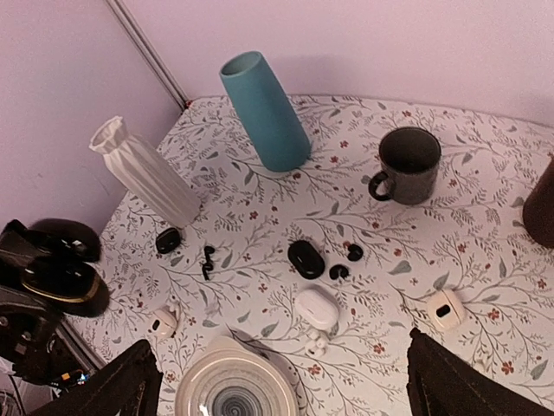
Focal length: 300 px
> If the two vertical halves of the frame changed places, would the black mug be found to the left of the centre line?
yes
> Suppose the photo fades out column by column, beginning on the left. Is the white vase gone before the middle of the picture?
yes
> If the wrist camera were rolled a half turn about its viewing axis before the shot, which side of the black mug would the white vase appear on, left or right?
right
